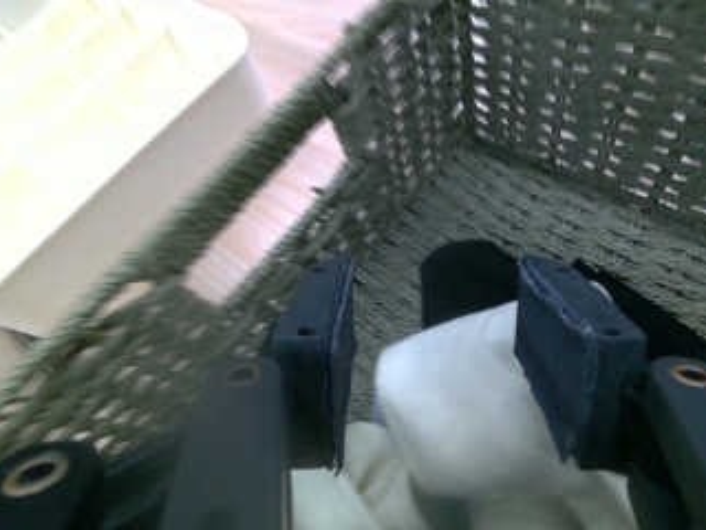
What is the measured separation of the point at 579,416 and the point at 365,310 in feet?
0.561

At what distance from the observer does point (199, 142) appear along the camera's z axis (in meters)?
0.258

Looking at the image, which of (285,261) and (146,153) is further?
(146,153)

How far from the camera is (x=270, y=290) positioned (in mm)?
201

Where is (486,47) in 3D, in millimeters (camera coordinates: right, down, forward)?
(62, -101, 217)

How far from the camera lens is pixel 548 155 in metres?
0.247

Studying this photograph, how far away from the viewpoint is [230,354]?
20.3 cm

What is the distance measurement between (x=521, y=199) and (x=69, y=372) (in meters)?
0.208

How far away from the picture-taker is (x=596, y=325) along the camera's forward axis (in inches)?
2.78

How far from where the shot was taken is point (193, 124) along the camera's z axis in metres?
0.249

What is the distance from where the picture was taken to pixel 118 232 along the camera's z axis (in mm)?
249

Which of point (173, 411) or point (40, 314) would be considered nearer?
point (173, 411)

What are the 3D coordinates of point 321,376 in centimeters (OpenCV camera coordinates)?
(-0.5, 1.7, 7.4)

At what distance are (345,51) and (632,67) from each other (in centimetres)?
11.2

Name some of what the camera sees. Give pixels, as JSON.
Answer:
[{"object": "white rolled sock", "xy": [446, 409]}]

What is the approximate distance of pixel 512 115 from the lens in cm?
24.1

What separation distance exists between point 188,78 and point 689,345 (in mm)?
355

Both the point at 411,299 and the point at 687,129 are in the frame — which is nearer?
the point at 687,129
